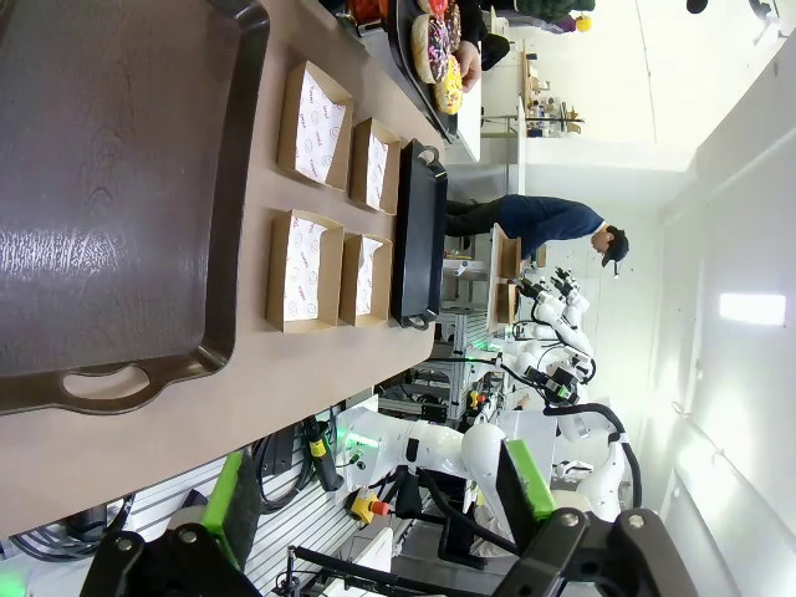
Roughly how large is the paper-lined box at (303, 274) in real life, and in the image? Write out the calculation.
Real size ≈ 15.8 cm
Opposite edges: (299, 332), (309, 213)
Size in pixels = √((309 − 299)² + (332 − 213)²) = 119 px
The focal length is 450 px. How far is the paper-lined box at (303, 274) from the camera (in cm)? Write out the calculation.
Distance from the camera = focal length × real size / size in pixels = 450 × 15.8 / 119 = 59.7 cm
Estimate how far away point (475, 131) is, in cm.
162.4
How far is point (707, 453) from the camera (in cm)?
276.2
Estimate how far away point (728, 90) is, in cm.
331.7
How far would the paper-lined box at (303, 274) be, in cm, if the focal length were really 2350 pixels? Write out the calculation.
Distance from the camera = focal length × real size / size in pixels = 2350 × 15.8 / 119 = 312.0 cm
